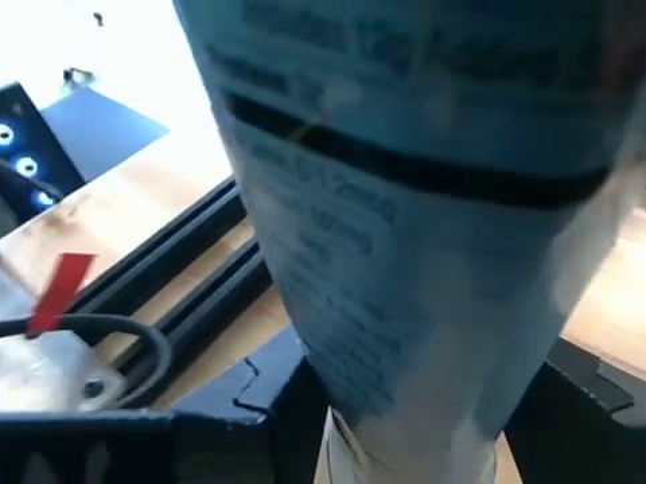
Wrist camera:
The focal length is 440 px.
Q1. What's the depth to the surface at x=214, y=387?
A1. Approximately 6.7 centimeters.

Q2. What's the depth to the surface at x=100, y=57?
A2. Approximately 315.0 centimeters.

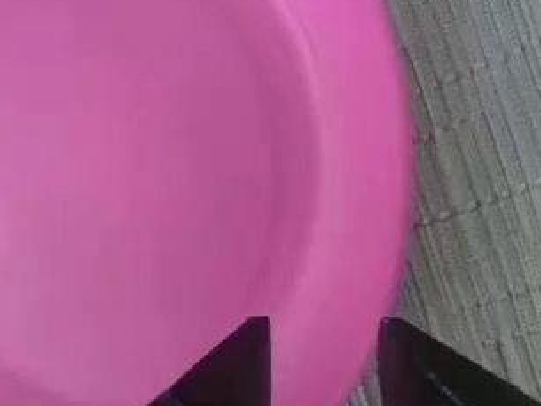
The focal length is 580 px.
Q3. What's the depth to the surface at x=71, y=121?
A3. Approximately 16.3 centimeters.

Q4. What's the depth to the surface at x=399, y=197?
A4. Approximately 12.9 centimeters.

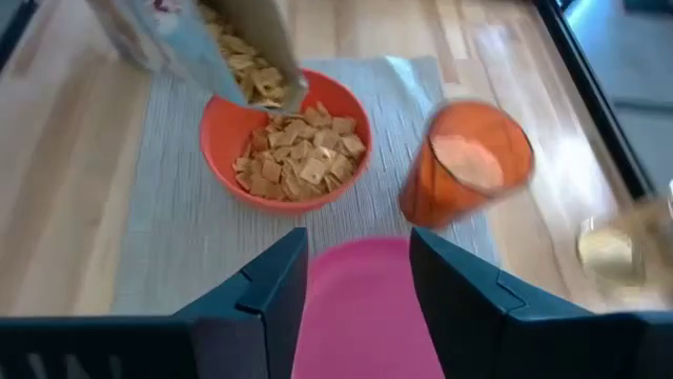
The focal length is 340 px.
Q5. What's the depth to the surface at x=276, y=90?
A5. Approximately 25.4 centimeters.

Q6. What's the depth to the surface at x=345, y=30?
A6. Approximately 47.6 centimeters.

